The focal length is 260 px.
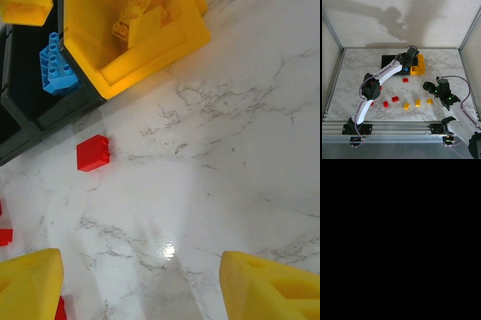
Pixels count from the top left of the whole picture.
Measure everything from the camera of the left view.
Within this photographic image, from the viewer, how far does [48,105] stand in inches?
13.49

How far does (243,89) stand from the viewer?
0.22 metres

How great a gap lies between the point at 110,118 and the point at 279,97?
0.18 m

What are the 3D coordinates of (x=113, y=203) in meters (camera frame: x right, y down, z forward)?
(-0.050, 0.046, 0.275)

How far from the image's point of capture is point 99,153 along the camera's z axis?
0.925 ft

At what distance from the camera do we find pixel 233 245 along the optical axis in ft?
0.65

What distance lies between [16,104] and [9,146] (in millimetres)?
88

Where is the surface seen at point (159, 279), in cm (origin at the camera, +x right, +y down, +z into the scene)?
(0.0, 10.3, 22.5)

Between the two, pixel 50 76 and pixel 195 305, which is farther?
pixel 50 76

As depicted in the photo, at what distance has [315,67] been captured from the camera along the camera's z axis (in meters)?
0.19

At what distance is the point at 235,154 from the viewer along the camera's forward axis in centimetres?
21.2

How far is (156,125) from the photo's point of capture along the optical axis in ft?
0.87

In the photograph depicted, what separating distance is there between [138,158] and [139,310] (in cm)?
14.1

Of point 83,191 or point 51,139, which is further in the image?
point 51,139

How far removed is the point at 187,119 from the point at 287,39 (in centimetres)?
9.8

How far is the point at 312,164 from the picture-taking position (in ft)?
0.59

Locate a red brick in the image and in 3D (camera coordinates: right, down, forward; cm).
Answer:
(92, 152), at (-7.5, -0.9, 28.8)

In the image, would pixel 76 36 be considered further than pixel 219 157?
Yes
